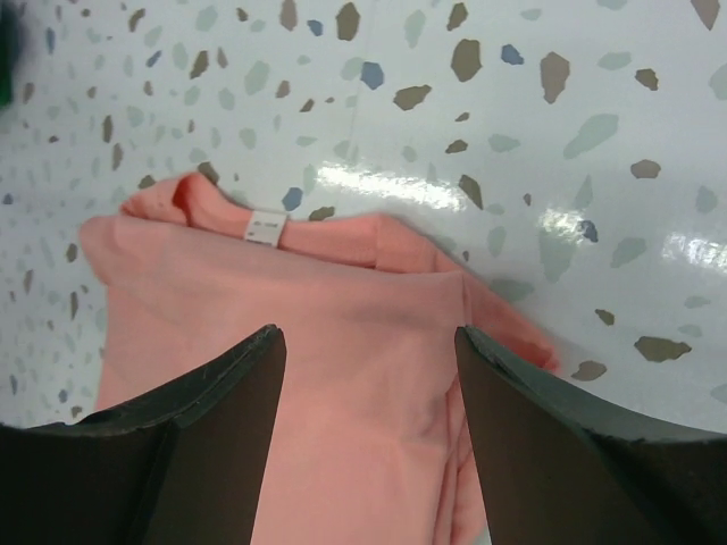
fingertip-to-salmon fabric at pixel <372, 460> distance:
108 mm
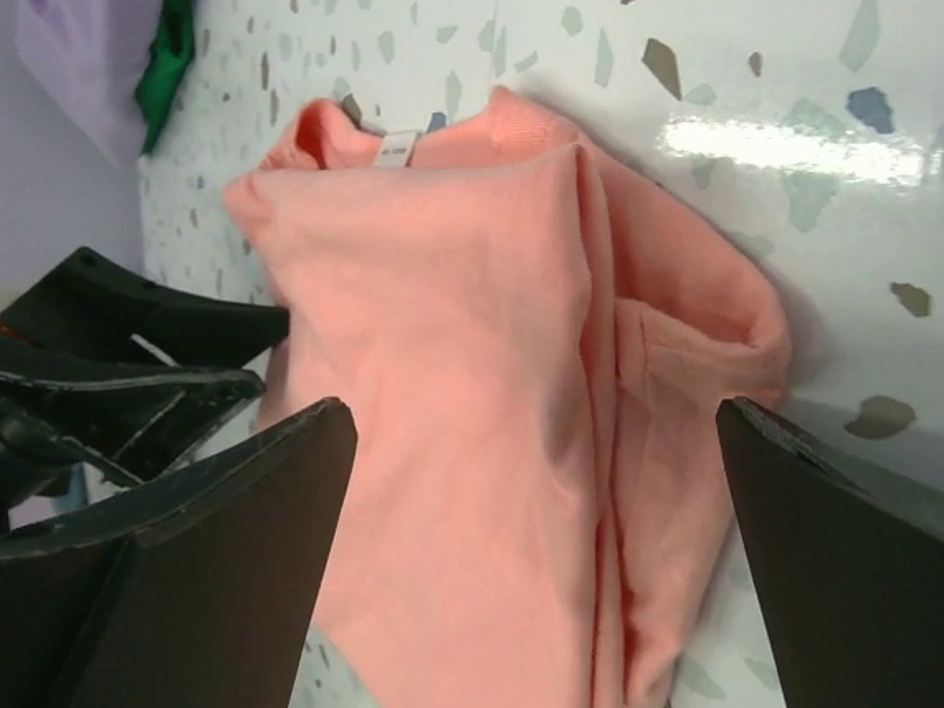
fingertip-to-cloth at pixel <534, 331> distance:
20 mm
